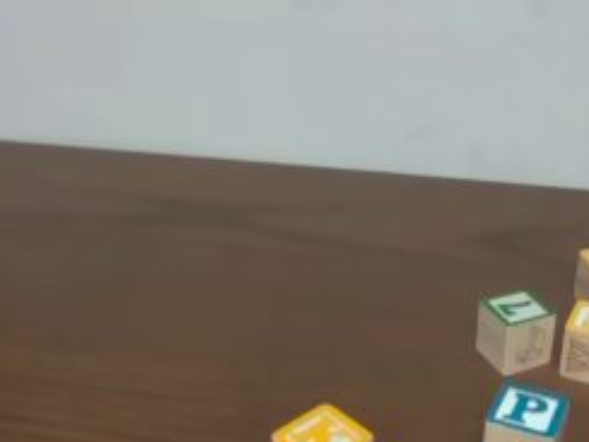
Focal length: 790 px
The camera depth at point (580, 344) is 36.6 centimetres.
In this photo, of point (153, 237) and point (44, 334), the one closer to the camera is point (44, 334).
Looking through the camera, point (213, 30) is about 62.8 centimetres away.
Measured point to point, point (413, 363) and point (213, 30) are 33.6 centimetres apart.
